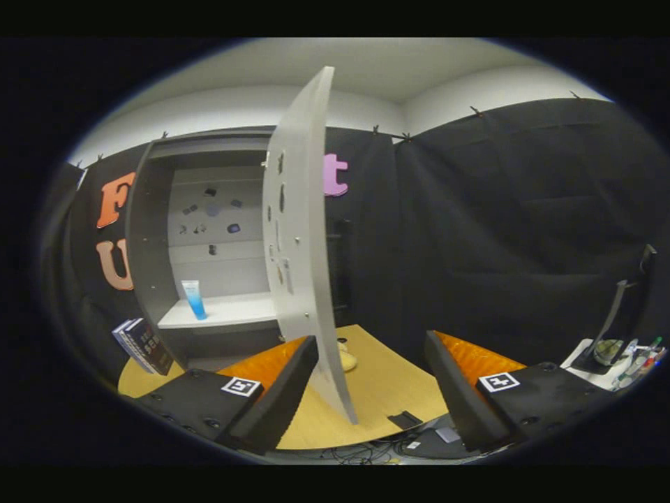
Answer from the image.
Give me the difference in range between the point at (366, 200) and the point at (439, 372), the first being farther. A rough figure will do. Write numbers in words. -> one thousand seventy-eight millimetres
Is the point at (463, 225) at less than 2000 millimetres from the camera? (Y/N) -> Y
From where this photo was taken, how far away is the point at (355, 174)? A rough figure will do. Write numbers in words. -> one thousand one hundred sixty-one millimetres
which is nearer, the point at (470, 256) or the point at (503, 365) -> the point at (503, 365)
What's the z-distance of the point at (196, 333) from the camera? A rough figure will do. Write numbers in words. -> eight hundred eighty millimetres
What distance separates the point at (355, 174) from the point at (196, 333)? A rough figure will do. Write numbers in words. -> one thousand two hundred twenty-five millimetres
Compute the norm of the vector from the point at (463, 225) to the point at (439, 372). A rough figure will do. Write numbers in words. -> one thousand thirty-eight millimetres
